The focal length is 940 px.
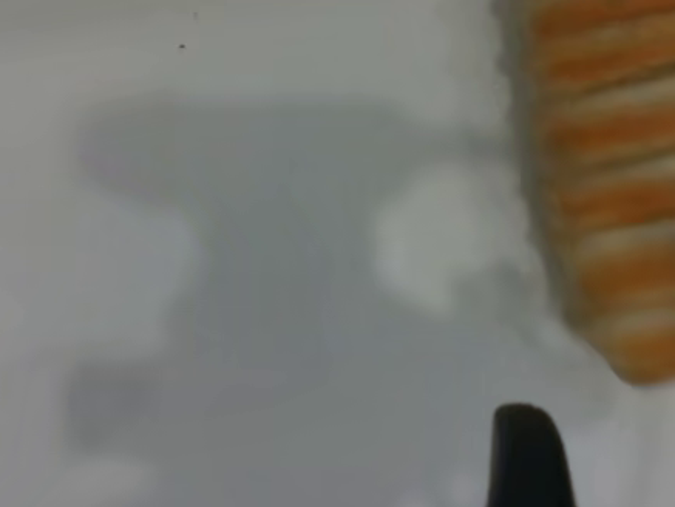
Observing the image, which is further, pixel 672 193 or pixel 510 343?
pixel 510 343

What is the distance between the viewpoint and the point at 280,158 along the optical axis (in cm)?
27.8

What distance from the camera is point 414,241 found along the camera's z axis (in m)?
0.281

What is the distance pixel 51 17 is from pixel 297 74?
0.230 feet

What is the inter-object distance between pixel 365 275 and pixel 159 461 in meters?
0.080

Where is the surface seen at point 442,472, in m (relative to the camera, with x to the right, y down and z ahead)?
(0.031, 0.066, 0.282)

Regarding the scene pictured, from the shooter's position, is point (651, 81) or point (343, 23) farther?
point (343, 23)

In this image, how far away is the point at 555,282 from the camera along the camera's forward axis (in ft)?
0.930

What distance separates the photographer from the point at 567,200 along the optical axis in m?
0.252

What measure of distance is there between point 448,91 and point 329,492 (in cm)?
12.4

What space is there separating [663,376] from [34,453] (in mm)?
176

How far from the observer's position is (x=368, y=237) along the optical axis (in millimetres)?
280

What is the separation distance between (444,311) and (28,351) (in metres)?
0.120

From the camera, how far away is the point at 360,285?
0.918ft

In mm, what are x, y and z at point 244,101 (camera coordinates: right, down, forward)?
(-27, -44, 277)

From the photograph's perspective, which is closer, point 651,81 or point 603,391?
point 651,81

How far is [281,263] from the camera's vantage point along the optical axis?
10.95 inches

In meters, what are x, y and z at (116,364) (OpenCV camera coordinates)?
(-0.063, 0.032, 0.275)

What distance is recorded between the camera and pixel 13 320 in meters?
0.273

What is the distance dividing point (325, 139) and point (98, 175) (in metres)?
0.065

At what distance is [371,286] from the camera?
28.0 cm
